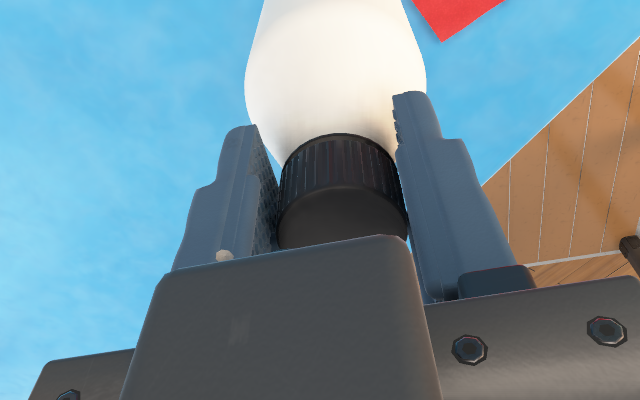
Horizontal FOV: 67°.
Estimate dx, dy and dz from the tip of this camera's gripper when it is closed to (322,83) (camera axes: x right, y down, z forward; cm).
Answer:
(-0.3, -2.1, 0.3)

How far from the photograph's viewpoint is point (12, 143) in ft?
1.702

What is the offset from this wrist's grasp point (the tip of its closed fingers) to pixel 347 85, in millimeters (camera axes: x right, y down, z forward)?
(5, -20, 3)

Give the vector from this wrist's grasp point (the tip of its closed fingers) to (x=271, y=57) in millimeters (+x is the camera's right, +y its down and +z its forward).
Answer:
(-22, -35, 20)

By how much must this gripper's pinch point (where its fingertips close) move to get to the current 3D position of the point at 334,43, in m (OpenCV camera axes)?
(0.001, -0.037, 0.011)

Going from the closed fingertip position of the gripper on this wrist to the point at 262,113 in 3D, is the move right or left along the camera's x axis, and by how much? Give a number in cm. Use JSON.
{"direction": "left", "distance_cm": 2.5}

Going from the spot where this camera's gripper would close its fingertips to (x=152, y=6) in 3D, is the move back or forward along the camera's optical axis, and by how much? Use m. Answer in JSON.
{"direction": "forward", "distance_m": 0.272}

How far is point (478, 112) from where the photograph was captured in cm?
49.8

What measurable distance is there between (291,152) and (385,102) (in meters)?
0.036

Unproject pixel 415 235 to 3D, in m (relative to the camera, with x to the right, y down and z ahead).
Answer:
(0.020, 0.007, 0.101)

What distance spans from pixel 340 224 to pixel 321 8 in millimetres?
88

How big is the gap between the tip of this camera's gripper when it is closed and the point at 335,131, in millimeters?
8

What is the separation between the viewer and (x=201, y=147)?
0.523 m

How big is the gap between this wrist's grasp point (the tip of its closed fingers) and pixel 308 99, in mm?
18

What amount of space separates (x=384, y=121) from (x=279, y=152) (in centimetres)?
3.8

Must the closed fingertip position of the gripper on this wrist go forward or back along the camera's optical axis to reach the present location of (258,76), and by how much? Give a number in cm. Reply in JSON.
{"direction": "forward", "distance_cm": 2.5}

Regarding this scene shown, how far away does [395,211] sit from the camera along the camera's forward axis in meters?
0.131

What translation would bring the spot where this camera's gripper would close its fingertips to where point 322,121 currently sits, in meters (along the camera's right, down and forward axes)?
(-0.003, -0.007, -0.003)

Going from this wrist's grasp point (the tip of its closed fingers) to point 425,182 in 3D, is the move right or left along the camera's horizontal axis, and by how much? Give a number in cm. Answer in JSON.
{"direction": "right", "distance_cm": 2.0}

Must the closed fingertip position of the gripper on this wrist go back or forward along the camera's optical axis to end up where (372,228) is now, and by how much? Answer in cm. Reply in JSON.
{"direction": "back", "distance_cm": 2.2}
